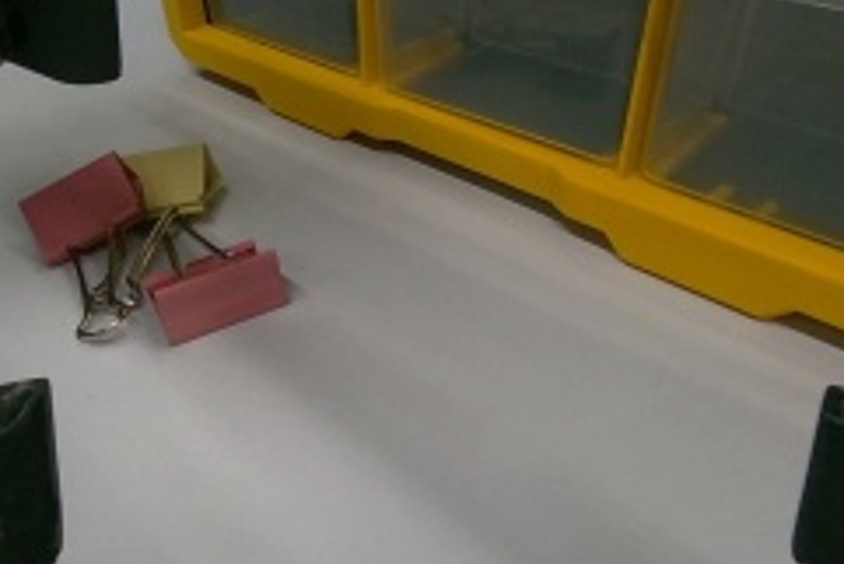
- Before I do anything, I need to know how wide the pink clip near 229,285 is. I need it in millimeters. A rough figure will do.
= 24
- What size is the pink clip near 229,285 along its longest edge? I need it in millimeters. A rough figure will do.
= 40
